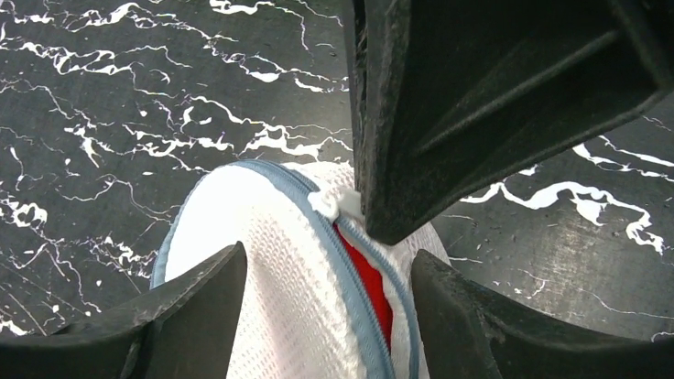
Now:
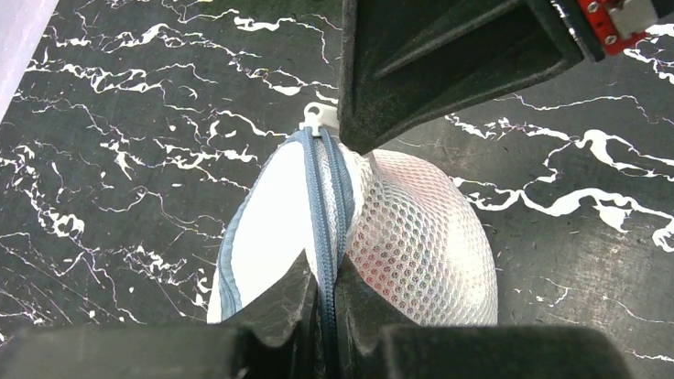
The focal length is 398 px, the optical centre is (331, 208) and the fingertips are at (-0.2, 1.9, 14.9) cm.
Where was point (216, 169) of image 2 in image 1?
[190, 158]
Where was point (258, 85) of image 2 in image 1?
[235, 71]
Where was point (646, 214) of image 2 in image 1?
[620, 208]
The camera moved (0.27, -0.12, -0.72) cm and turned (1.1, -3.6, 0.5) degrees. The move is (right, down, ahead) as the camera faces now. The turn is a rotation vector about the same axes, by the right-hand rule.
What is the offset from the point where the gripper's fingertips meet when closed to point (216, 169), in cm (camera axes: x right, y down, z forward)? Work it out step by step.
Same point in image 1: (190, 158)
Lens distortion: small
Corrected for the turn = (190, 158) rotated by (-1.1, 3.6, -0.5) degrees = (217, 168)
Disparity in x = 217 - 216 = 1 px, too small to triangulate
Depth ~ 35.1 cm
Right of the camera = (x - centre x) * depth / focal length = (216 - 331) * 35.1 / 398 = -10.1 cm
Down from the camera = (y - centre y) * depth / focal length = (169 - 208) * 35.1 / 398 = -3.4 cm
From the fingertips = (right, down, depth) - fingertips = (-10.1, -3.4, 35.1) - (-0.2, 1.9, 14.9) = (-9.9, -5.3, 20.2) cm
Between the fingers? no
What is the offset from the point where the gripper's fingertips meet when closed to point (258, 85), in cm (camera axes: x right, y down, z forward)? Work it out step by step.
Same point in image 1: (235, 71)
Lens distortion: small
Corrected for the turn = (235, 71) rotated by (-1.1, 3.6, -0.5) degrees = (260, 82)
Disparity in y = 82 - 85 = -3 px, too small to triangulate
Depth ~ 35.6 cm
Right of the camera = (x - centre x) * depth / focal length = (258 - 331) * 35.6 / 398 = -6.5 cm
Down from the camera = (y - centre y) * depth / focal length = (85 - 208) * 35.6 / 398 = -11.0 cm
From the fingertips = (right, down, depth) - fingertips = (-6.5, -11.0, 35.6) - (-0.2, 1.9, 14.9) = (-6.3, -12.9, 20.7) cm
Between the fingers? no
